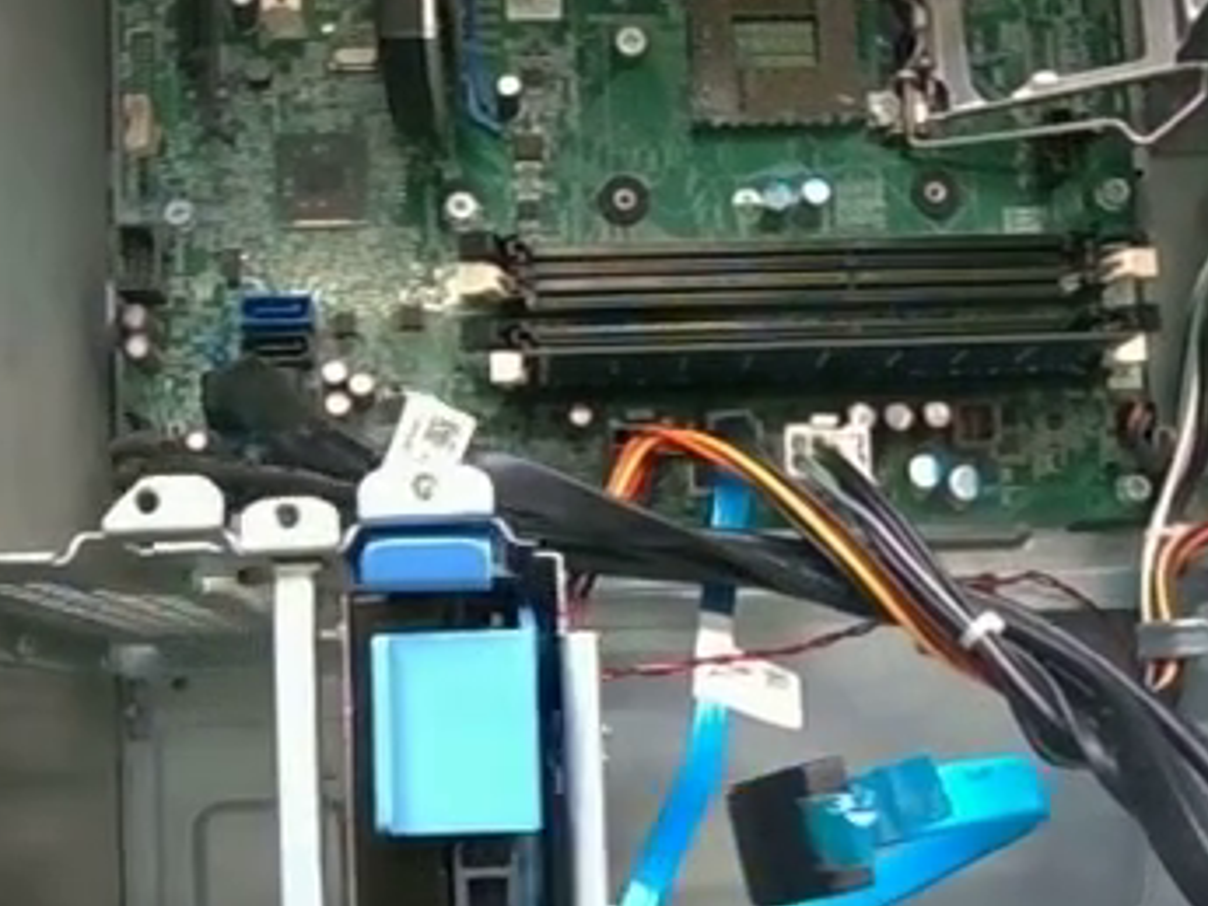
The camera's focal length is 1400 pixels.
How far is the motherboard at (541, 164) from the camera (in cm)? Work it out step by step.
Real span ≈ 24.2 cm
Edge pixels: (117, 164), (1132, 164)
Apparent span = 1132 − 117 = 1015 px
Distance = focal length × real span ÷ apparent span = 1400 × 24.2 ÷ 1015 = 33.4 cm
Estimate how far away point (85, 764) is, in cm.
30.0
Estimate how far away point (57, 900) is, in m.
0.274
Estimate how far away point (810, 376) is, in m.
0.313
